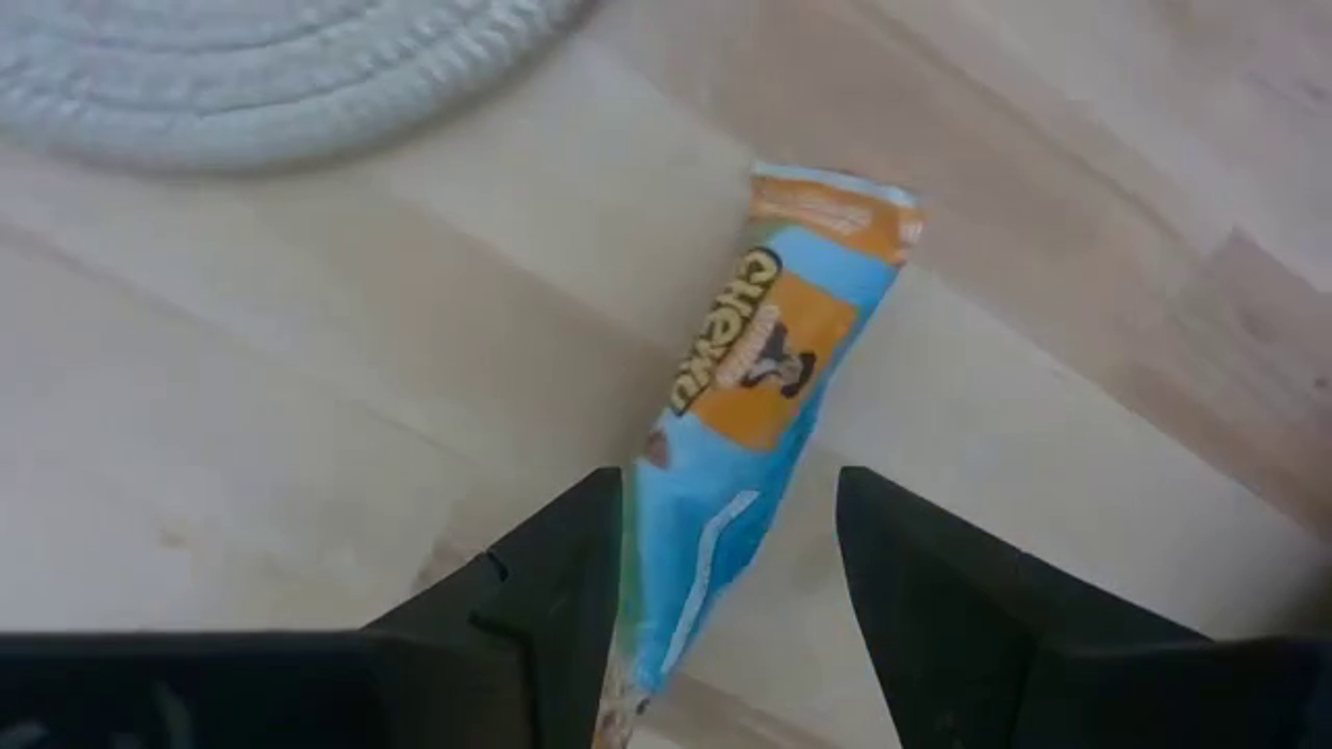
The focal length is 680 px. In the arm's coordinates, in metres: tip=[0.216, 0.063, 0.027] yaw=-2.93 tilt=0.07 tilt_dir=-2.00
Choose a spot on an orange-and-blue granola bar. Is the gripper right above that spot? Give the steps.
Orange-and-blue granola bar: pixel (771, 396)
Where the gripper would land: (723, 458)
Gap right in the picture: about 0.008 m
Gap up in the picture: about 0.012 m
Picture right, in the arm's axes = (cos(yaw), sin(yaw)) = (cos(-2.93), sin(-2.93)) = (-0.978, -0.210)
Picture up, in the arm's axes = (-sin(yaw), cos(yaw)) = (0.210, -0.978)
Move = gap right * picture right + gap up * picture up = 0.008 * (-0.978, -0.210) + 0.012 * (0.210, -0.978) = (-0.005, -0.013) m
Target = tip + move = (0.216, 0.063) + (-0.005, -0.013) = (0.211, 0.050) m
Distance to move = sqrt((-0.005)^2 + (-0.013)^2) = 0.014 m
Lined up (within 0.02 m)? 0.014 < 0.02, so yes
